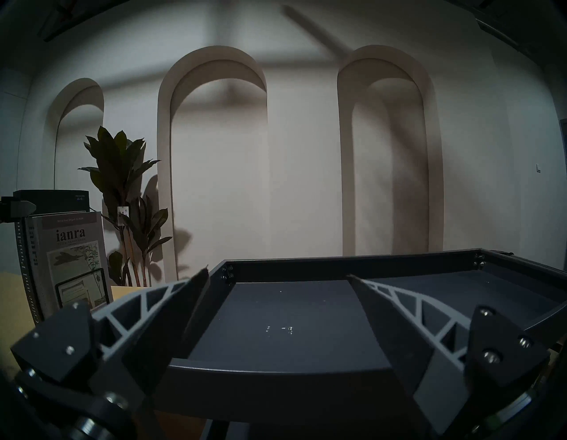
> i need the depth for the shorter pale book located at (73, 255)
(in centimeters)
34.6 cm
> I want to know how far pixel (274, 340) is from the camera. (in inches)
11.4 in
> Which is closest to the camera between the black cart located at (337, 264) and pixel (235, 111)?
the black cart located at (337, 264)
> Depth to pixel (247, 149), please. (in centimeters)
163.7 cm
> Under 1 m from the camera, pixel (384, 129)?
no
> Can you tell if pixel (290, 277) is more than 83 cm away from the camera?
no
